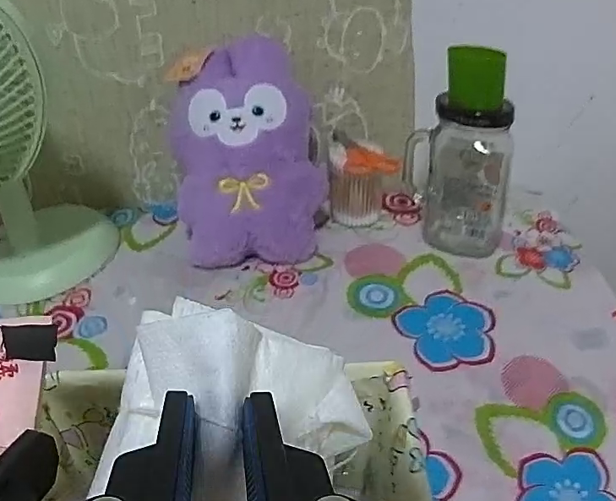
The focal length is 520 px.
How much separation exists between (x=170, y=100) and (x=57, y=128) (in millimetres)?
139

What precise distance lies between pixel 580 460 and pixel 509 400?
68mm

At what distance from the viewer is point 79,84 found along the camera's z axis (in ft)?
1.693

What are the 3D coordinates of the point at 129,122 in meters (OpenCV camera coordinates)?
(-0.194, -0.145, 0.545)

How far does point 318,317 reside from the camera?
414mm

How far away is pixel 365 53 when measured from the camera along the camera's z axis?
517 millimetres

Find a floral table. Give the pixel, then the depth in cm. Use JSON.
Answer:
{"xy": [542, 375], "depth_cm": 34.8}

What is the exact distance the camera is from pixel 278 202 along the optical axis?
45.5 cm

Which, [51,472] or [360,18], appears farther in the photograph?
[360,18]

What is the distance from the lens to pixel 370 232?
1.699 ft

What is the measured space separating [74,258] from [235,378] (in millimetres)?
410

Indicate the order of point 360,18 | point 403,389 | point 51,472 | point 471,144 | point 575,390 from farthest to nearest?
point 360,18 > point 471,144 > point 575,390 > point 403,389 > point 51,472

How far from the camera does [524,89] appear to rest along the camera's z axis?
1.763 ft

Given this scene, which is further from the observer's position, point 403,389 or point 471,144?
point 471,144

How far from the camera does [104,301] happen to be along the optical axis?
1.449ft

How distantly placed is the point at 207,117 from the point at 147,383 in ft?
1.216

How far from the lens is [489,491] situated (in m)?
0.273

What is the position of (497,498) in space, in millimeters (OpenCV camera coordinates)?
(117, 141, 269)
